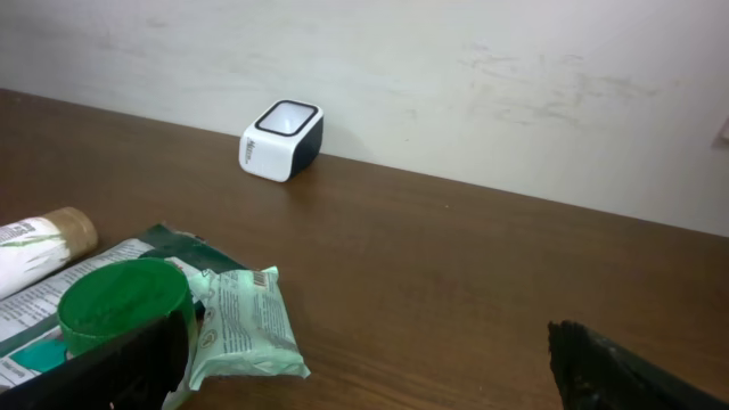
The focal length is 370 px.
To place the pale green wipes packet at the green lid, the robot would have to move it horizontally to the left in the image.
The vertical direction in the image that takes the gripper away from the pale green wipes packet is up.
